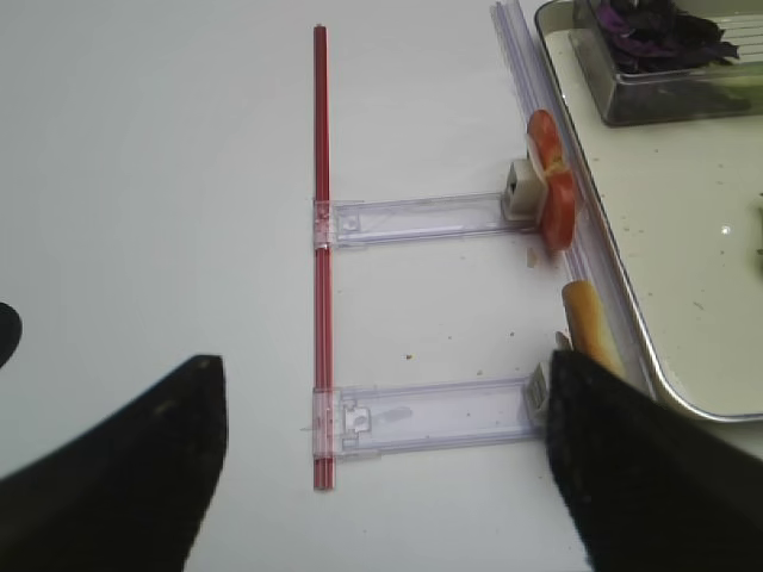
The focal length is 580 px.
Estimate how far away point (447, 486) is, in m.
0.310
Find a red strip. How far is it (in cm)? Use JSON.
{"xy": [324, 342], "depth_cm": 36.0}
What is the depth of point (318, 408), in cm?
33.7
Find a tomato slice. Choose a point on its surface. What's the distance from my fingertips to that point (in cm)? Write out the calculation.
Where the fingertips would meet: at (388, 392), depth ≈ 12.1 cm
Tomato slice: at (557, 219), depth ≈ 34.6 cm
Ahead = object depth - fingertip depth = 34.6 - 12.1 = 22.5 cm
Right of the fingertips ≈ 10.2 cm
Down from the fingertips ≈ -5.0 cm
Distance = √(ahead² + right² + down²) = √(22.5² + 10.2² + (-5.0)²) = 25.2 cm
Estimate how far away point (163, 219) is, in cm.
41.7
